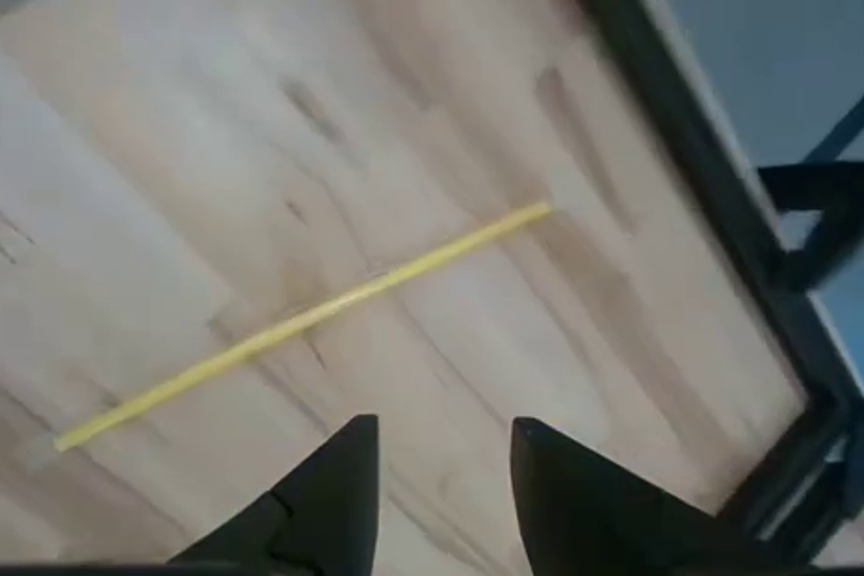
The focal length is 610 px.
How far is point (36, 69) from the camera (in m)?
0.236
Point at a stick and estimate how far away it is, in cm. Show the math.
Pixel: (296, 326)
Endpoints: (53, 444), (547, 203)
Size in the image = √((547 − 53)² + (444 − 203)²) = 550 px
True size ≈ 26.3 cm
Depth = focal length × true size / size in the image = 610 × 26.3 / 550 = 29.2 cm
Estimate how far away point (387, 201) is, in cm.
29.2
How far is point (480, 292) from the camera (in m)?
0.316
